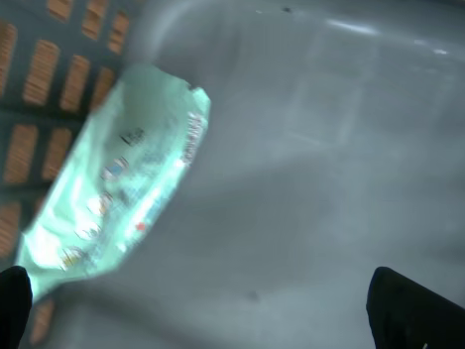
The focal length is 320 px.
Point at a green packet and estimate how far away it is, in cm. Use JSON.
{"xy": [140, 136], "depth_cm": 16.5}
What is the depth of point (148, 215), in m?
0.195
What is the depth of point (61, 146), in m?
0.168
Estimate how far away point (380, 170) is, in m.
0.178
